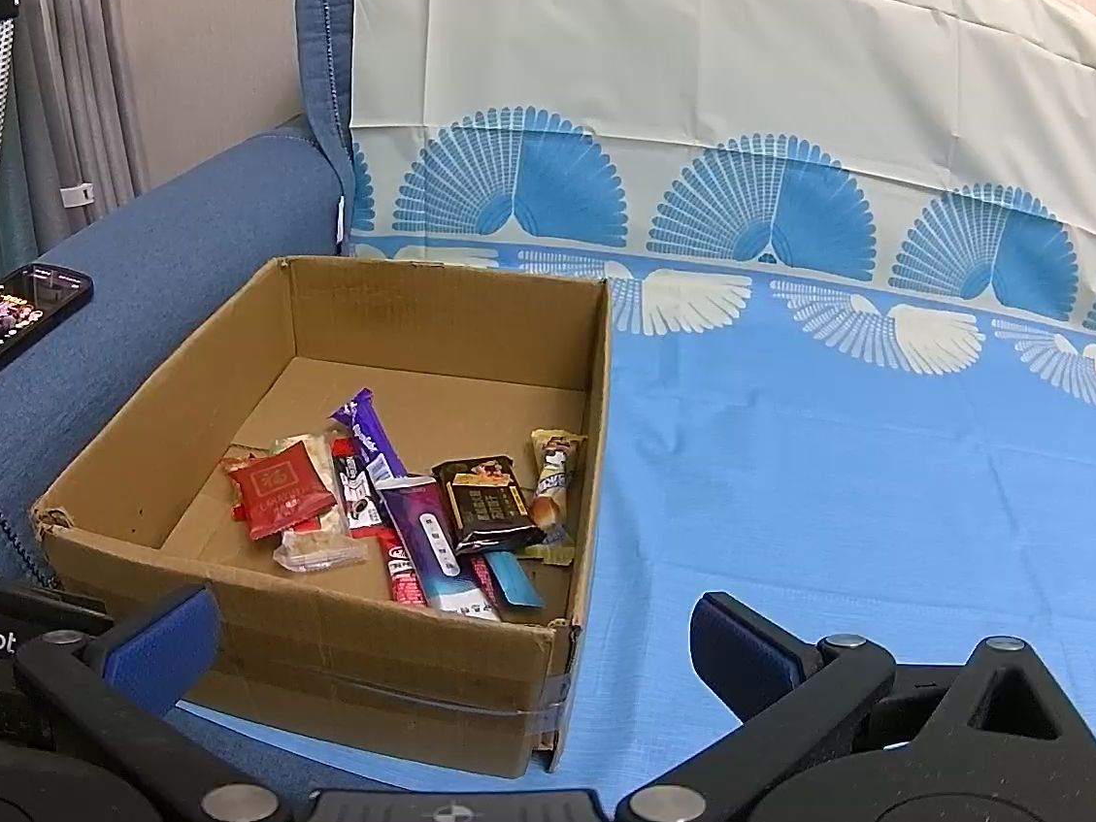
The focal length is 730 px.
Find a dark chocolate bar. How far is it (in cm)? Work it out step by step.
Pixel: (487, 511)
Edge pixels: (448, 515), (523, 493)
Size in the image = √((523 − 448)² + (515 − 493)²) = 78 px
Physical size ≈ 4.9 cm
Depth = focal length × physical size / size in the image = 730 × 4.9 / 78 = 45.9 cm
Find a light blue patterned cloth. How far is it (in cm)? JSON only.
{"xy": [900, 453], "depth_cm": 54.8}
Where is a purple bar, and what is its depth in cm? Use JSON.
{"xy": [371, 439], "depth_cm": 50.6}
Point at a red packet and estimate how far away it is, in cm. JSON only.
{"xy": [281, 494], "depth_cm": 43.6}
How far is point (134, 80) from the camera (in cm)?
104.7
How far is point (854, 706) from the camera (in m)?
0.070
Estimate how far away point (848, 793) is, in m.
0.053
